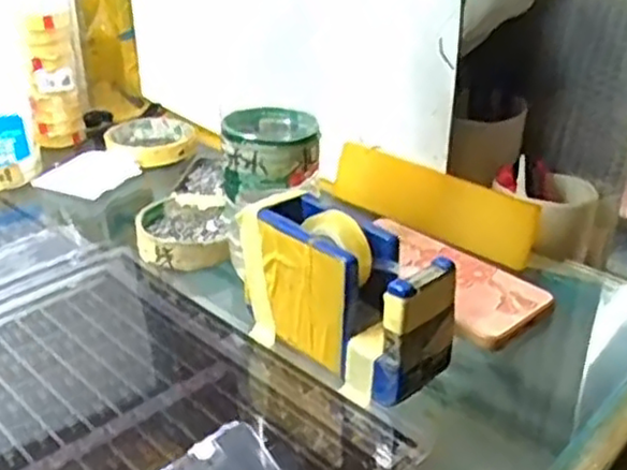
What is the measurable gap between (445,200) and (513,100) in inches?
6.22

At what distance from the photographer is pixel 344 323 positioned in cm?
41.8

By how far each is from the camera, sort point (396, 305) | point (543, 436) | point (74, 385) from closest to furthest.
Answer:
point (396, 305) → point (74, 385) → point (543, 436)

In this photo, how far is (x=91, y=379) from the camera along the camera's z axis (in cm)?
43.5

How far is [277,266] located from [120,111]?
0.518 meters

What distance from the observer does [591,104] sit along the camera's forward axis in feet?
2.042

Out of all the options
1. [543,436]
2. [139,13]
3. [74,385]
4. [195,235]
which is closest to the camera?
[74,385]

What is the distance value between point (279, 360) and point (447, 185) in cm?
22.5

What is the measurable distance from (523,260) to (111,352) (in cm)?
30.5

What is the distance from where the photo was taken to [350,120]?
0.660 m

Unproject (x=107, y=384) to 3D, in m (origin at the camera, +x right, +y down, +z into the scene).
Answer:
(-0.118, 0.086, 0.430)

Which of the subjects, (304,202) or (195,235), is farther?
(195,235)

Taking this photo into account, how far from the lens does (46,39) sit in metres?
0.729

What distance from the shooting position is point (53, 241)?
582 millimetres

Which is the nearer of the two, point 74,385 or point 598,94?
point 74,385

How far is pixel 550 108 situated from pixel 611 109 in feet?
0.223

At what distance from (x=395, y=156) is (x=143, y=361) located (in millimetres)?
284

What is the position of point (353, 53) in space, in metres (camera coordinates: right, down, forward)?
(0.035, -0.157, 0.638)

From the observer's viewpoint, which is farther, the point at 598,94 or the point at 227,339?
the point at 598,94

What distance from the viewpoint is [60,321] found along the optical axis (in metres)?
0.486

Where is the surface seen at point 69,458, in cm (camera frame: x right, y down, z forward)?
(-12.3, 11.3, 37.8)

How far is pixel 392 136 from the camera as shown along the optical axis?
627 millimetres

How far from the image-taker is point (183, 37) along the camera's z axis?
0.786 meters
